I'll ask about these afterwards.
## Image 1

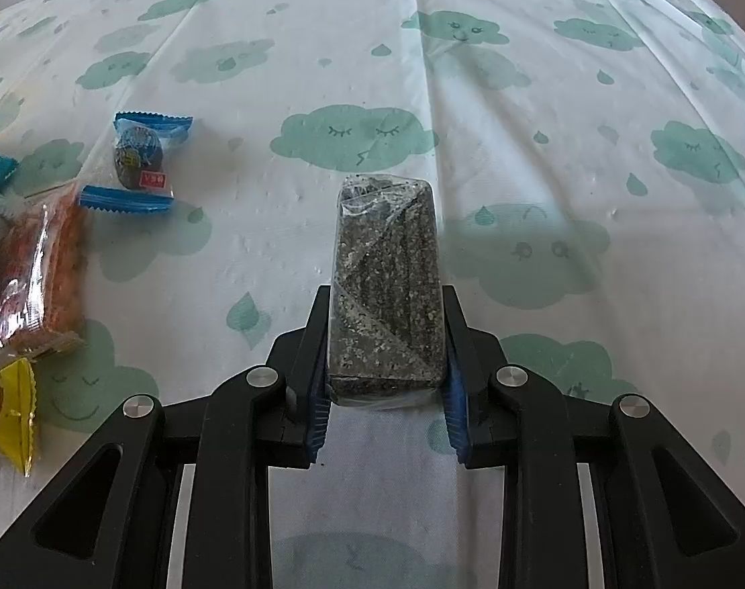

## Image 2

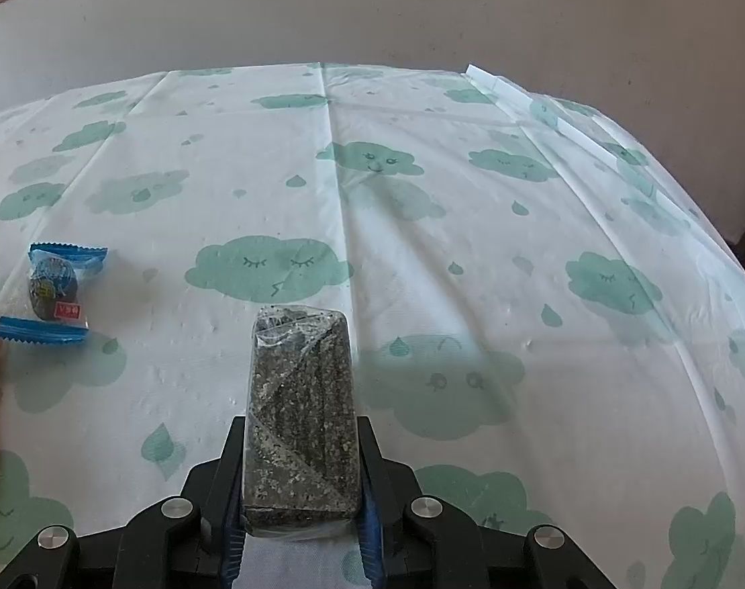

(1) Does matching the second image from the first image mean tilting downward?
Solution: no
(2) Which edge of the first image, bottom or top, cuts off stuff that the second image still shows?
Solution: top
